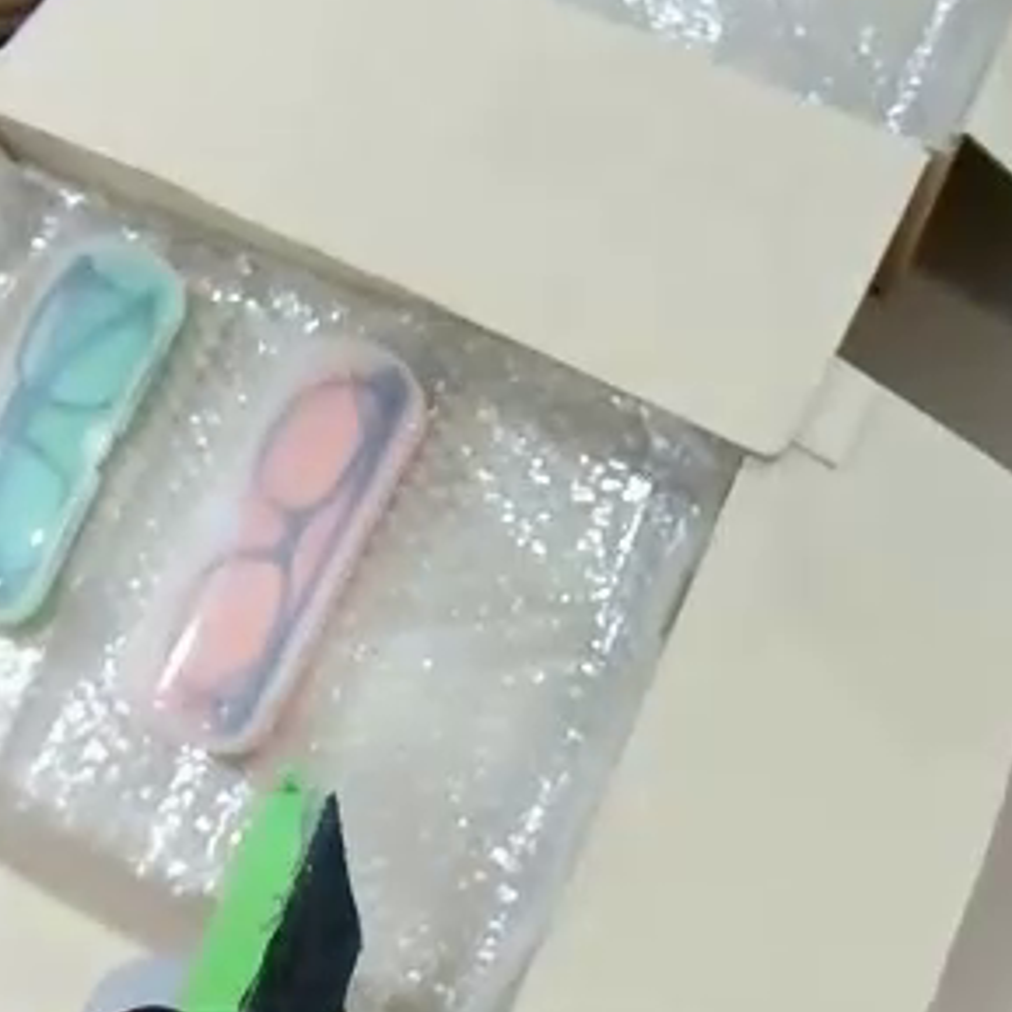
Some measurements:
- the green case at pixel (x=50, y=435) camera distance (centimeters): 44.5
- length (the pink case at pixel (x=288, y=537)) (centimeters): 16.2
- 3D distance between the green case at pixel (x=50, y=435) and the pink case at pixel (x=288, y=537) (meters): 0.101
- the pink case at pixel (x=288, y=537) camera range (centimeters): 47.1
